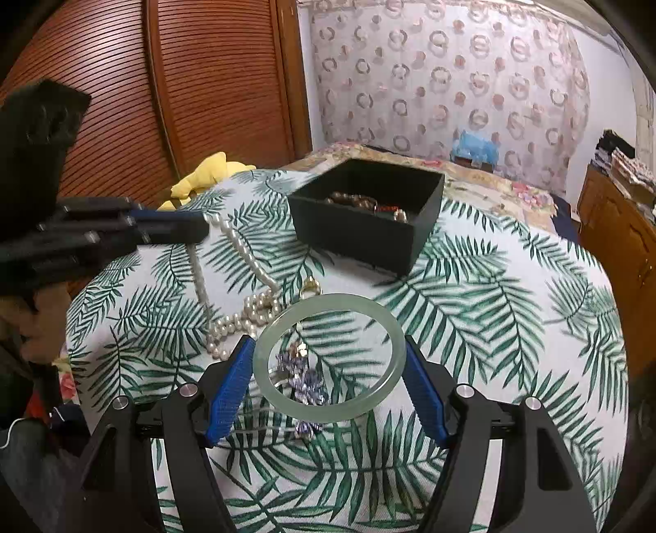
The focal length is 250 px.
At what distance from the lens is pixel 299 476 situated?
114 mm

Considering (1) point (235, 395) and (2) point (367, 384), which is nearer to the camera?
(1) point (235, 395)

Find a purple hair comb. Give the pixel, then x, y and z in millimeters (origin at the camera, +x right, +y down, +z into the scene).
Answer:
[306, 379], at (-14, 68, 156)

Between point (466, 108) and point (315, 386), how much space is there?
2.117m

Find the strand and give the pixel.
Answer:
(252,261)

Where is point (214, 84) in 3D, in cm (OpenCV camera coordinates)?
(-48.0, -81.8, 76.2)

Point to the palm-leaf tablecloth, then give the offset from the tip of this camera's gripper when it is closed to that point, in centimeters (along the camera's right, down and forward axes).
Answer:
(513, 295), offset (17.2, -1.9, 5.8)

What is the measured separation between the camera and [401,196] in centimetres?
29.3

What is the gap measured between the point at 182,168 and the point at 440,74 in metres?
1.864

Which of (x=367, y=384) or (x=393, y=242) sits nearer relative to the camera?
(x=367, y=384)

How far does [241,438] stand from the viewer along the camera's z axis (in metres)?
0.133

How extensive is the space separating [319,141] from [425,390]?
8.486 feet

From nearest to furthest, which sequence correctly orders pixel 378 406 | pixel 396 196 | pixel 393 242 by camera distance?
pixel 378 406 → pixel 393 242 → pixel 396 196

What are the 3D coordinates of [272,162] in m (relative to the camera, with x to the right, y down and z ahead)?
(-0.298, -0.622, 1.260)

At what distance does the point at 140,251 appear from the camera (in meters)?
0.315

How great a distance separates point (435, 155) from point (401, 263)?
203.2 cm

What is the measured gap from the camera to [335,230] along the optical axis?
23.1 cm

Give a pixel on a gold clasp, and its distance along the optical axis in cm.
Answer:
(310, 285), 22.3 cm

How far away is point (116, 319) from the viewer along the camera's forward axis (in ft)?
0.708

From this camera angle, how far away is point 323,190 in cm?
28.0

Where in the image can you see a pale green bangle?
(330, 361)

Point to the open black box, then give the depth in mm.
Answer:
(370, 213), 197 mm

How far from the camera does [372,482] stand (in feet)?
0.352
